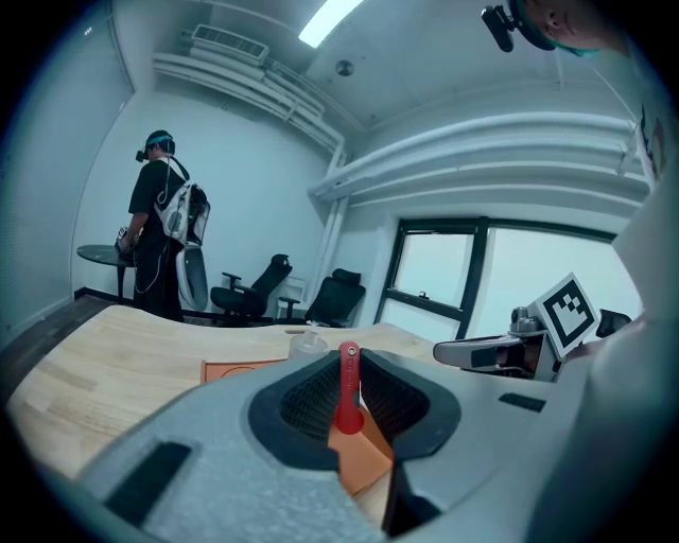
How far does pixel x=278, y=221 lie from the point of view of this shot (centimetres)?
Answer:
195.1 cm
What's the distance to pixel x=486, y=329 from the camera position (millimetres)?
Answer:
1033 mm
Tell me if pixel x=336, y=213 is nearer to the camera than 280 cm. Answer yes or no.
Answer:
yes
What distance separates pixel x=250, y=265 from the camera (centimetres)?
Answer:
180.9 cm
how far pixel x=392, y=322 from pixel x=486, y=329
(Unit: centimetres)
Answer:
94.6 cm
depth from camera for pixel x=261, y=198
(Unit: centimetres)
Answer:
176.7 cm
